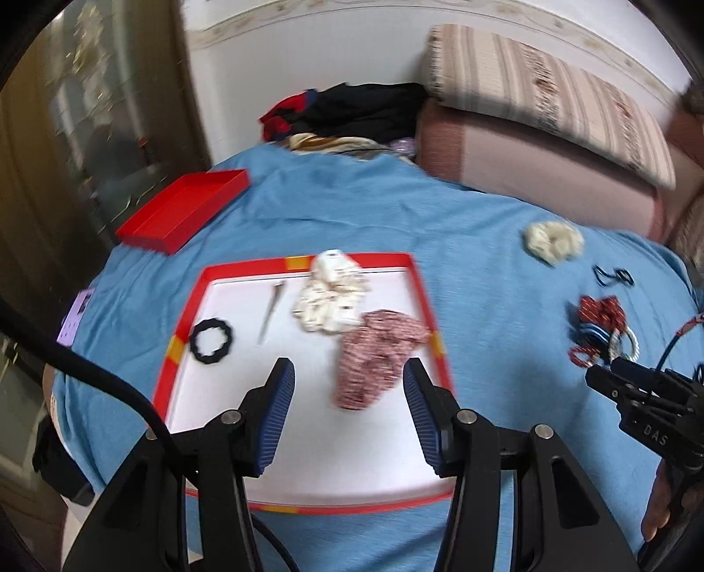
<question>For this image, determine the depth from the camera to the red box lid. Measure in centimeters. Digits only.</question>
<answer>46.7</answer>
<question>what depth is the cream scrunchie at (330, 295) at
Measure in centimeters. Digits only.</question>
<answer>26.2</answer>
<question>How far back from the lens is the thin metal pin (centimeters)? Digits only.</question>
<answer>29.2</answer>
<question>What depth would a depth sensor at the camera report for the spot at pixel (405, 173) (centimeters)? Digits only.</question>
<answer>52.2</answer>
